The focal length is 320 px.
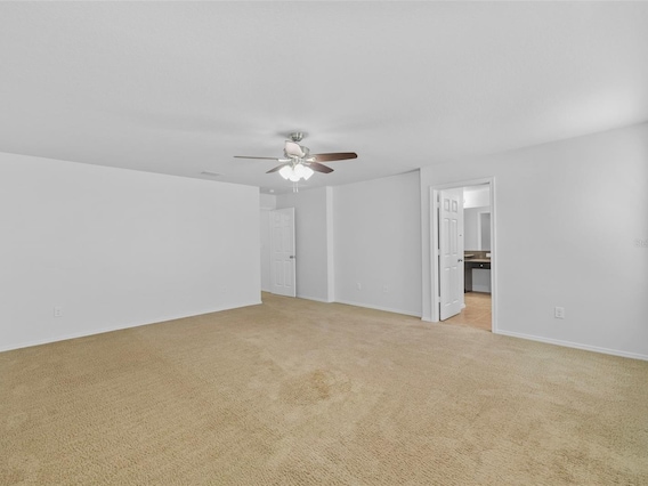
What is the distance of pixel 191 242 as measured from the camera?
5.57 metres

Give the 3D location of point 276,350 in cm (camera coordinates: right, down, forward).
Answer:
(-56, 125, 376)

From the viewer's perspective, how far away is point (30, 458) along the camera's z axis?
1.87 m

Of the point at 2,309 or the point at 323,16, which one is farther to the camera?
the point at 2,309

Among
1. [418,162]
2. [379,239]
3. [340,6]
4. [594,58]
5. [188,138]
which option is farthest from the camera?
[379,239]

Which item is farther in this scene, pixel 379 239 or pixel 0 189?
pixel 379 239

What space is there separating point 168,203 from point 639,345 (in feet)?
20.7

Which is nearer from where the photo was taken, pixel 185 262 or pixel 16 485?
pixel 16 485

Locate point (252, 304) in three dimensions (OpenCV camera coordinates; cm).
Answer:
(-144, 123, 647)

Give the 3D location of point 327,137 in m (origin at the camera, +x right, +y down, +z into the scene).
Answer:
(0.04, -1.11, 3.42)

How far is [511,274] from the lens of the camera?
4.25 m

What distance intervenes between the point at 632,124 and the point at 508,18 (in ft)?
8.96

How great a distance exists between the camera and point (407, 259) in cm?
555

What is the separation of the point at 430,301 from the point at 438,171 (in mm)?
1970

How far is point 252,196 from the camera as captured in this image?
6431 millimetres

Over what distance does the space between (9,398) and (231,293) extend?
3.67 meters

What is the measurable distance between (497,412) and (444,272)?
2.86m

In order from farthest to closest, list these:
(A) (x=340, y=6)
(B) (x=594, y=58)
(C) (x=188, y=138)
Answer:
1. (C) (x=188, y=138)
2. (B) (x=594, y=58)
3. (A) (x=340, y=6)

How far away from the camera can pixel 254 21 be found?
64.8 inches

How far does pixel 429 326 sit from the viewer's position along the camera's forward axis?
4759 millimetres

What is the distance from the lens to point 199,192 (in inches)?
222

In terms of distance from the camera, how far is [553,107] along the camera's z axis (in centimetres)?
287

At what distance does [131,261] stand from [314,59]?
4.31 meters
